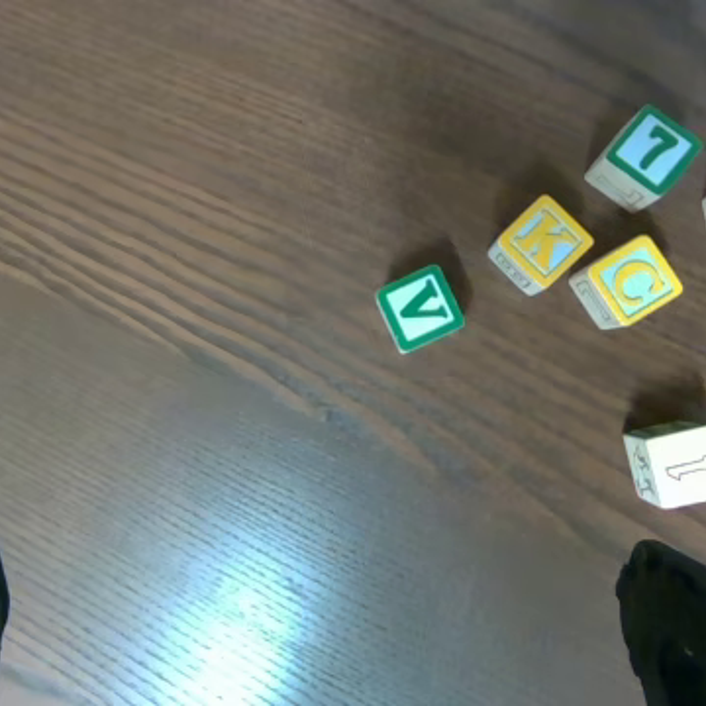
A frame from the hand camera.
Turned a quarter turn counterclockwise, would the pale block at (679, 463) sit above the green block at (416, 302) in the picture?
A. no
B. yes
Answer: B. yes
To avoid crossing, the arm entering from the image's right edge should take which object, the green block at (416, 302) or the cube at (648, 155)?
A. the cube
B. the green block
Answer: A. the cube
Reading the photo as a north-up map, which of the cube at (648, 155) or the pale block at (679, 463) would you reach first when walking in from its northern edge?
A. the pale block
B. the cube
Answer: B. the cube
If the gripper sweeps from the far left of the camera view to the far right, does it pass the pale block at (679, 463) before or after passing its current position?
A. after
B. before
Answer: A. after
